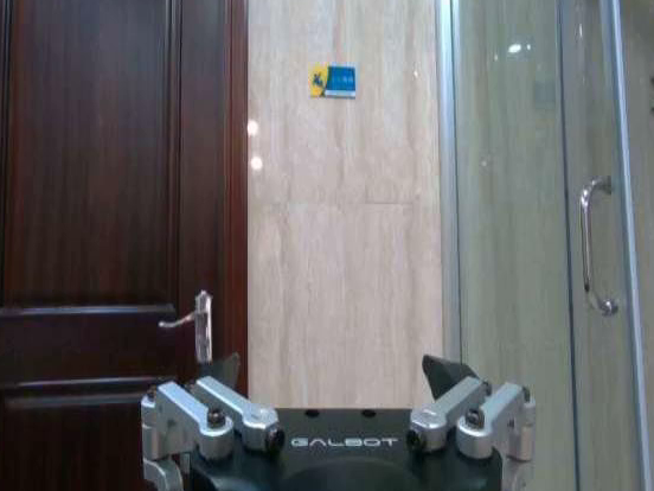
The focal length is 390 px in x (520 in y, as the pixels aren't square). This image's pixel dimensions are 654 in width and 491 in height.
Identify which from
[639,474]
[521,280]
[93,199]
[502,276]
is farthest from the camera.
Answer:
[93,199]

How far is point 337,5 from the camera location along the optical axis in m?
1.027

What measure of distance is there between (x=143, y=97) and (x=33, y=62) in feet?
0.934

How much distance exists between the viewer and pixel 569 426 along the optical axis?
684mm

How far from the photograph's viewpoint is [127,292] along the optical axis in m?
0.993

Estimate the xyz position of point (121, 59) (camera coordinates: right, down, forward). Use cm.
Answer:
(-55.4, -37.5, 101.2)

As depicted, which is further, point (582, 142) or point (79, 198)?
point (79, 198)

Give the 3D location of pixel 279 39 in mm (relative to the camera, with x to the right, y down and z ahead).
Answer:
(-125, -402, 996)

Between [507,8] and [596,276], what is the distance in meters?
0.478

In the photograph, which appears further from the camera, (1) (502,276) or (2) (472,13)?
(2) (472,13)

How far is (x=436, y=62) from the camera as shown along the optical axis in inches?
41.61

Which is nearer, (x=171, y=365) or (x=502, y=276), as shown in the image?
(x=502, y=276)

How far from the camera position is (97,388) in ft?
3.196

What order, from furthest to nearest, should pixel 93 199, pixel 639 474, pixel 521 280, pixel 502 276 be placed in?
1. pixel 93 199
2. pixel 502 276
3. pixel 521 280
4. pixel 639 474

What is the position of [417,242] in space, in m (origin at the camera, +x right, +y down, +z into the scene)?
(0.240, -0.007, 1.034)

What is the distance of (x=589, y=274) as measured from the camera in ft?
2.025

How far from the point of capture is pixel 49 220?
3.167 feet

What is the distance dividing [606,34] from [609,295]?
305 millimetres

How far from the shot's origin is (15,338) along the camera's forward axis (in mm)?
944

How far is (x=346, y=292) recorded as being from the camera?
0.996 metres

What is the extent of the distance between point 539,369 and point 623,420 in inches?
6.61

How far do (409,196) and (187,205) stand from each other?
1.948 feet

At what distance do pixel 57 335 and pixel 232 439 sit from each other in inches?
42.14
